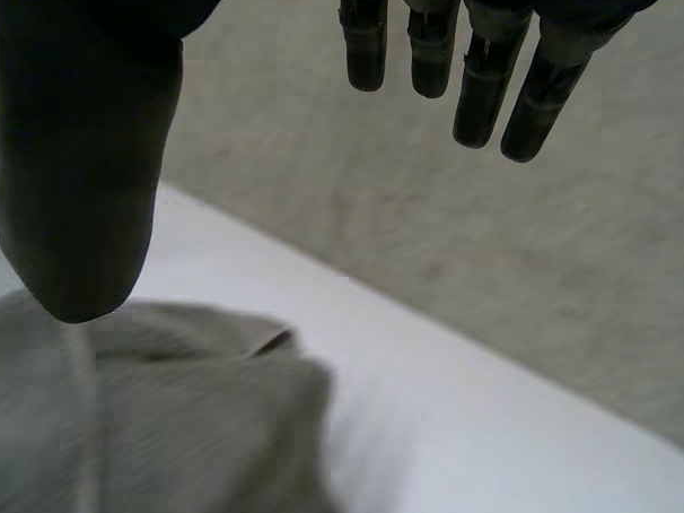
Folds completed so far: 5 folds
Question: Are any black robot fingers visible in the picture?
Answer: Yes, black robot fingers are visible.

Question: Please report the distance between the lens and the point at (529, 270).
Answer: 648 millimeters

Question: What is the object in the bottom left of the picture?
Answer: A grey piece of cloth

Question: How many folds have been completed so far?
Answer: 5 folds

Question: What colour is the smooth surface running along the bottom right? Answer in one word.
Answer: White

